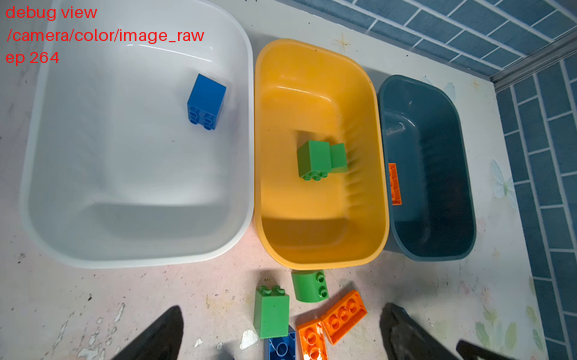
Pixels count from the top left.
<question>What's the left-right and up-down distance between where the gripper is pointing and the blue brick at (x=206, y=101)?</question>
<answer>79 millimetres to the left, 72 millimetres up</answer>
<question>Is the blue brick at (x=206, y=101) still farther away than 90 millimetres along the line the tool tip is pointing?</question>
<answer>yes</answer>
